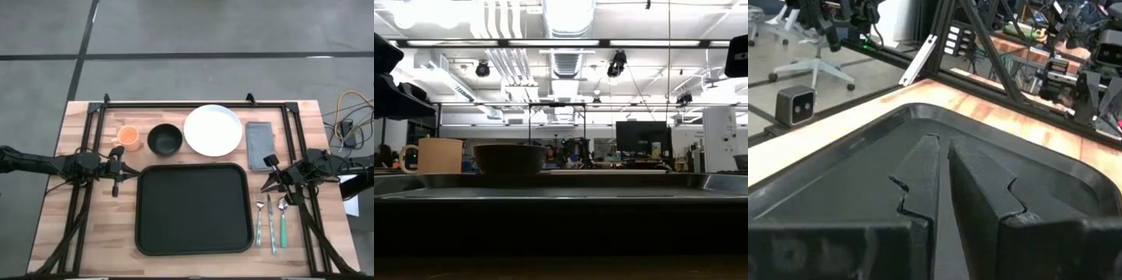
vertical distance from gripper axis to the tray at (x=840, y=174) (tool frame)? Use a full sentence.
Viewed through the wrist-mounted camera, the tray at (x=840, y=174) is displaced vertically from the gripper's boresight by 17.3 cm down.

Is the tray at (x=840, y=174) right of the gripper or left of it? Use a full sentence.
In this image, the tray at (x=840, y=174) sits on the gripper's left.

if the hand moves 41 cm straight ahead, does it still fall short of the tray at (x=840, y=174)
Yes or no?
no

